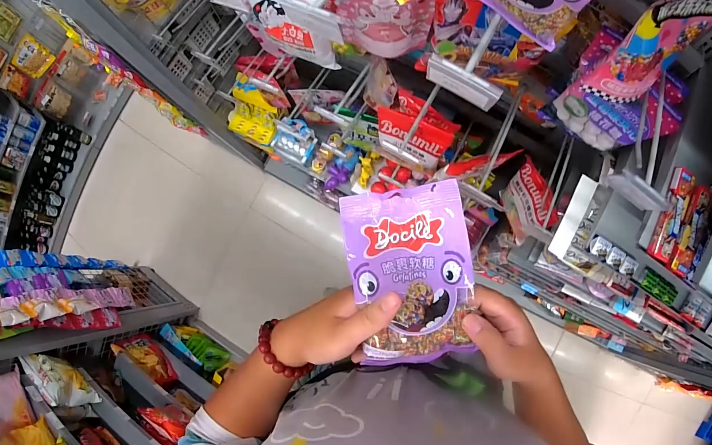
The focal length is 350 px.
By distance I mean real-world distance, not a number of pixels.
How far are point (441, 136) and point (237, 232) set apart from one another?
139.3 cm

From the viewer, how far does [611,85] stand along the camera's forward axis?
235 mm

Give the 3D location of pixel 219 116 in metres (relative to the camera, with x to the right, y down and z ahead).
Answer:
(-0.502, -0.376, 1.173)

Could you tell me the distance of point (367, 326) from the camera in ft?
0.917

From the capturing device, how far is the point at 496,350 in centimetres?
27.9

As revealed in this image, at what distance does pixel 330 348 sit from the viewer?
293 mm

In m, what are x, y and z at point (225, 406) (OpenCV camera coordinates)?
(-0.154, 0.209, 0.342)

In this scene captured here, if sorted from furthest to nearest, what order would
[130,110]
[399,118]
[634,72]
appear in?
[130,110]
[399,118]
[634,72]

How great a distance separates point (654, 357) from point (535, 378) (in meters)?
1.453

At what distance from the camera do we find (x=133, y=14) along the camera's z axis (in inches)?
24.91

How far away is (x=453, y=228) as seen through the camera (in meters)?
0.309

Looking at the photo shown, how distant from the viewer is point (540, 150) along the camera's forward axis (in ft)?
2.616

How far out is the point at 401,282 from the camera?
0.981 ft

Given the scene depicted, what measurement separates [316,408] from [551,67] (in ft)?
2.307

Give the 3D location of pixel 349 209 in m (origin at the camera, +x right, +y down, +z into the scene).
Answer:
(-0.006, -0.012, 0.323)

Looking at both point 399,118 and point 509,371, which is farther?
point 399,118

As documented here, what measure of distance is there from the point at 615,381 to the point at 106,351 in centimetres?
255.9

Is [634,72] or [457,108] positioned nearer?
[634,72]

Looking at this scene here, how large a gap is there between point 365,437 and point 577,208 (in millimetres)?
453

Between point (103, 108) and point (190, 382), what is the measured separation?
1.643 metres

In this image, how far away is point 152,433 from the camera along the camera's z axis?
74.4 cm

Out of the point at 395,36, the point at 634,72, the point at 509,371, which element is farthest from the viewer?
the point at 395,36

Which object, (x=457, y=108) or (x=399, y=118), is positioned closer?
(x=399, y=118)
